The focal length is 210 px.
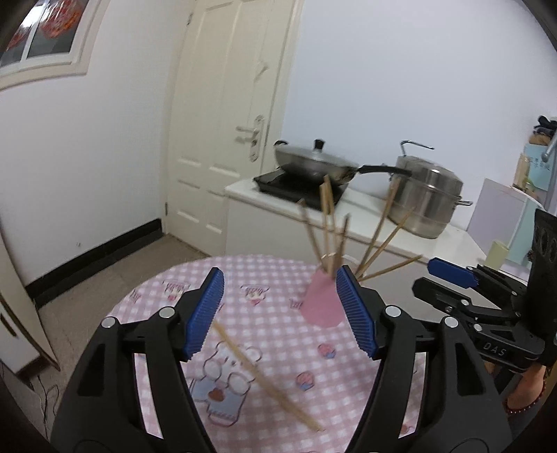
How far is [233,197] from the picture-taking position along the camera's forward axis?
672mm

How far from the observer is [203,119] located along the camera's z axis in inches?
47.72

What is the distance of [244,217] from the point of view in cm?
67.8

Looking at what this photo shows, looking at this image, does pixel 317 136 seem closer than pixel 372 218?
No

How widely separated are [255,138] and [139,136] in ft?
2.935

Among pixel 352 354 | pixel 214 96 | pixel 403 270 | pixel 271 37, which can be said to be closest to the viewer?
pixel 352 354

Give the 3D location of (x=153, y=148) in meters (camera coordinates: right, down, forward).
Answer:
(-0.969, -0.503, 1.379)

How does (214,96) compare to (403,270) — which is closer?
(403,270)

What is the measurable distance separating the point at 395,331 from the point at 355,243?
1.727 feet

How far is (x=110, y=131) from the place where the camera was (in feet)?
3.254

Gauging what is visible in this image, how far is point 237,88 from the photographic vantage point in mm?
1056

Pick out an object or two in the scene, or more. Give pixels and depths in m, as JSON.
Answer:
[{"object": "pink cup", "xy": [322, 305], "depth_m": 0.315}, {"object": "steel steamer pot", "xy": [423, 198], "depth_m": 0.573}, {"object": "pink checked cloth", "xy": [265, 314], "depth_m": 0.342}, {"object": "white counter", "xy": [366, 223], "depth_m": 0.631}, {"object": "white door", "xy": [230, 122], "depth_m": 1.142}, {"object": "lidded wok", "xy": [313, 163], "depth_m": 0.649}]

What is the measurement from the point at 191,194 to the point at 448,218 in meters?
1.495

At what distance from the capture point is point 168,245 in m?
1.543

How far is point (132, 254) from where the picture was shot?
4.360 feet

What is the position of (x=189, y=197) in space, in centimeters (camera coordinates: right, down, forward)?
(-65.3, -12.3, 146.0)

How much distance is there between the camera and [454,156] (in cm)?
73.5

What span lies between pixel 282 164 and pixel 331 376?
2.085ft
